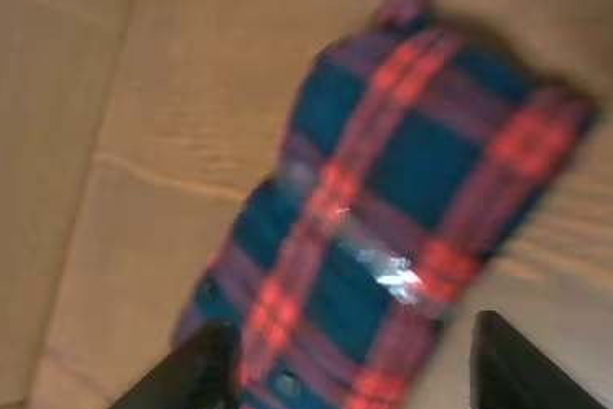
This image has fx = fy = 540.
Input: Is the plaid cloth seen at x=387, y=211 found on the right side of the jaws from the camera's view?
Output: yes
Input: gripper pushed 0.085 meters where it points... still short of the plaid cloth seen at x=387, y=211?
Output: yes
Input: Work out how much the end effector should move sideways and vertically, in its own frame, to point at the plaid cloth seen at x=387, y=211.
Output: 0.024 meters right, 0.080 meters down
